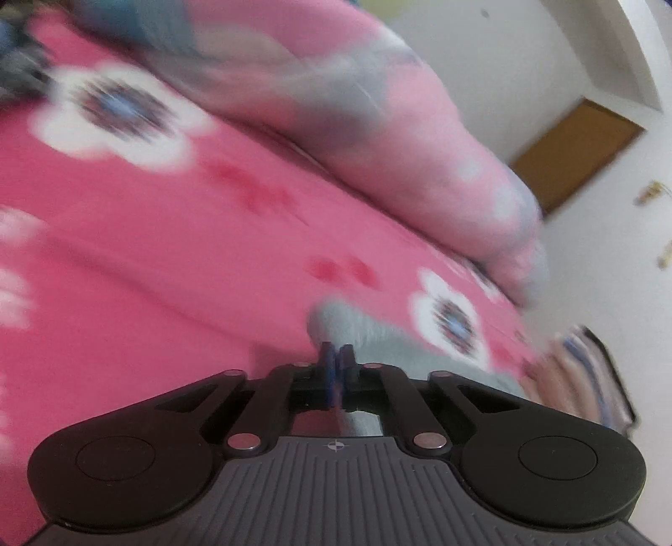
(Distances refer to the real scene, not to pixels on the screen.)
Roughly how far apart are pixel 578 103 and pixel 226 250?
127.46 inches

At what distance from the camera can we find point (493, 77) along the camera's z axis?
6.244 feet

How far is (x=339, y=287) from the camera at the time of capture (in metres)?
0.370

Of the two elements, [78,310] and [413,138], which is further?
[413,138]

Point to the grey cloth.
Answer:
[377, 348]

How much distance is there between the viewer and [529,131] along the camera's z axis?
218.8cm

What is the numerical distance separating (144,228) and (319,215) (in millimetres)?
252

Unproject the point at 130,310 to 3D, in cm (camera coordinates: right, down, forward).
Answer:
(-13.8, 2.1, 17.7)

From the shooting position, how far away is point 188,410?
0.257 feet

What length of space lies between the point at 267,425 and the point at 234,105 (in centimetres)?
45.0

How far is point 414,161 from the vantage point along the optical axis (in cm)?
48.9

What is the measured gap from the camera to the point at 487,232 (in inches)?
25.88

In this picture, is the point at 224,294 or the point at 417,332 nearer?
the point at 224,294

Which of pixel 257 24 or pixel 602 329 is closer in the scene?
pixel 257 24

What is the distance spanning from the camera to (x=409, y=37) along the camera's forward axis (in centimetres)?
173.9

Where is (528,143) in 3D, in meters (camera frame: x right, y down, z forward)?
(1.727, -1.213, 2.274)

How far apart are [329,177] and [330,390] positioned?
0.465 m

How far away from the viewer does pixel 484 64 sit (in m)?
1.836
